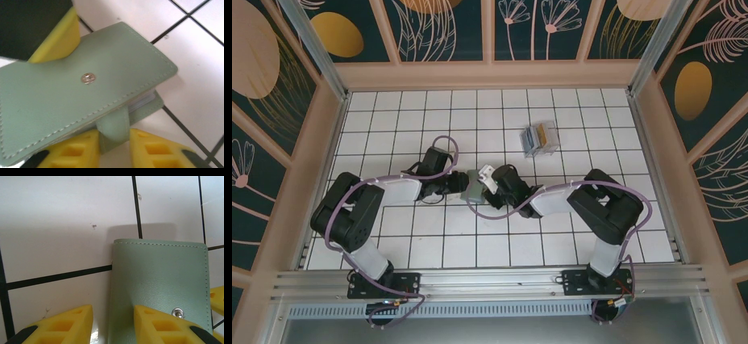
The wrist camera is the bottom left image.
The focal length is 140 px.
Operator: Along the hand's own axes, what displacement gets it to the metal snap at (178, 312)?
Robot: right: 4.7 cm / down: 0.4 cm / forward: 0.3 cm
